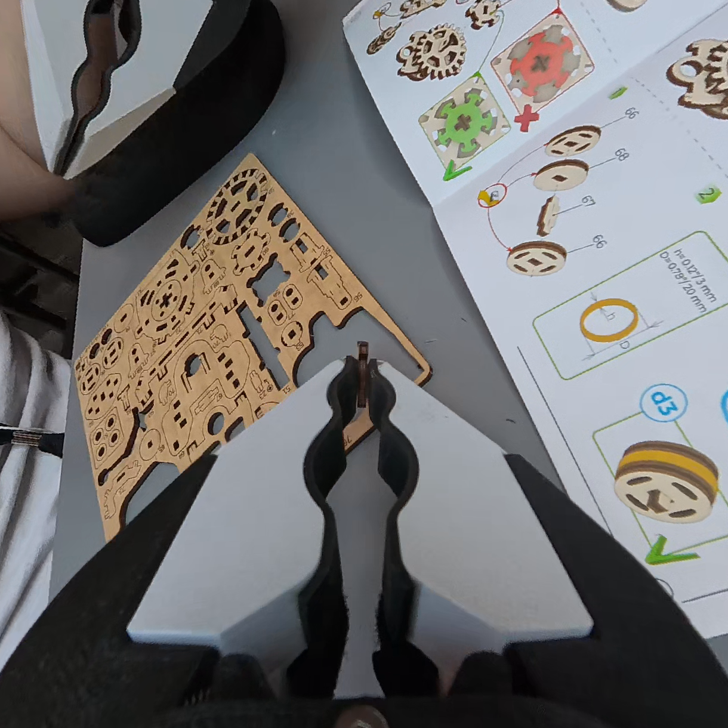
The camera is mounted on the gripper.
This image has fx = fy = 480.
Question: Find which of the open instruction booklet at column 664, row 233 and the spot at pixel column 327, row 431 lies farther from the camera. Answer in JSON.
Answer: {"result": "open instruction booklet at column 664, row 233"}

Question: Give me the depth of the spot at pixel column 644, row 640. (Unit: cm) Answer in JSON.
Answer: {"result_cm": 6}

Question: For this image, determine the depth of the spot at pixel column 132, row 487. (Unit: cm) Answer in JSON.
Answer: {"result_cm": 22}

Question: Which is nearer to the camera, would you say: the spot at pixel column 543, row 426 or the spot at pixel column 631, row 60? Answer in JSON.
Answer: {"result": "spot at pixel column 543, row 426"}

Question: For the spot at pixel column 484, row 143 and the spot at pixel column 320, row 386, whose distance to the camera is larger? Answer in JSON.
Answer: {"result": "spot at pixel column 484, row 143"}

